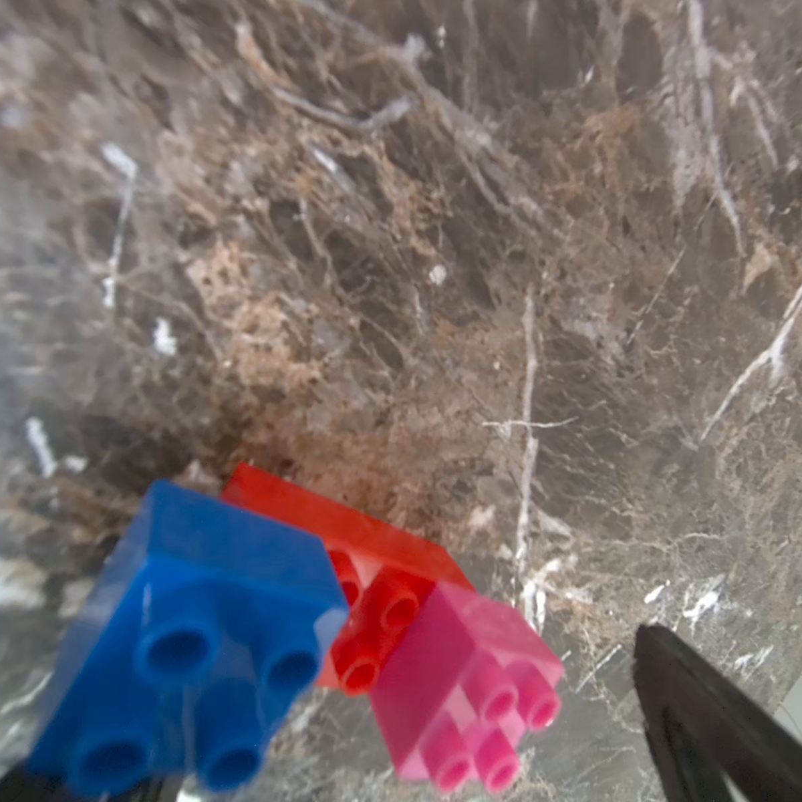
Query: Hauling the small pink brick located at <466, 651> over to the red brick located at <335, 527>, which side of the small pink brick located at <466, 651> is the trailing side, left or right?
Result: right
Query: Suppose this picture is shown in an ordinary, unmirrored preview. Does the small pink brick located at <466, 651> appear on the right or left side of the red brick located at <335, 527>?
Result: right
